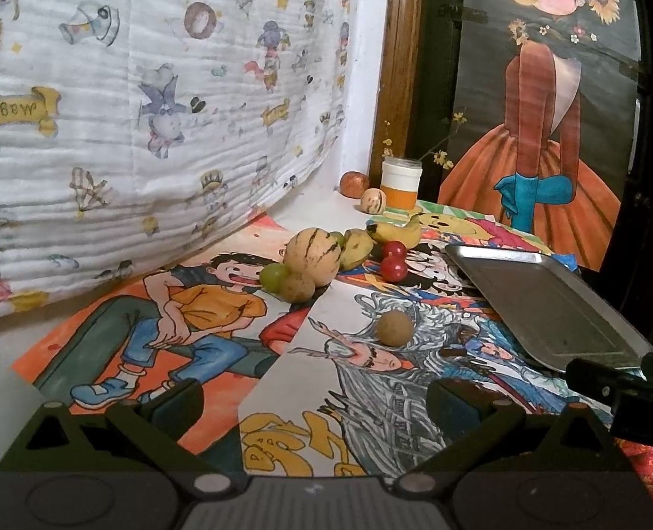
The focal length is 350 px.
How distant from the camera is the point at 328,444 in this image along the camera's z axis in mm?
149

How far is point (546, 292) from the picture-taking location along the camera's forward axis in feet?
1.314

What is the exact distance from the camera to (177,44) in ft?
0.705

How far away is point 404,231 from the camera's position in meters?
0.456

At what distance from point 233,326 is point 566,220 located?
1044 mm

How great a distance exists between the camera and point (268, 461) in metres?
0.132

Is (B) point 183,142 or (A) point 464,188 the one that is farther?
(A) point 464,188

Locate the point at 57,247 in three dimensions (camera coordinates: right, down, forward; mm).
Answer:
(-173, -16, 176)

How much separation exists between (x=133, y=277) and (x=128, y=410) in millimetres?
229

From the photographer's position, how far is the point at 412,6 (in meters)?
0.636

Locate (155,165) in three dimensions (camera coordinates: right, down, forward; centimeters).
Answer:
(-13.0, -7.9, 23.8)

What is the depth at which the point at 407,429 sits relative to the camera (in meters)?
0.168

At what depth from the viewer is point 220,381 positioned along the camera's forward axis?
19.2cm

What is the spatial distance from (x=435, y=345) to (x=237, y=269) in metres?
0.205

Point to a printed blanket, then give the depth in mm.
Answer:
(76, 135), 166 mm

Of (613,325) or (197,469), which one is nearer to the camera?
(197,469)

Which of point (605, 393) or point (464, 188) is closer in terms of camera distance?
point (605, 393)

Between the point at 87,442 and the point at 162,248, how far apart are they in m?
0.237
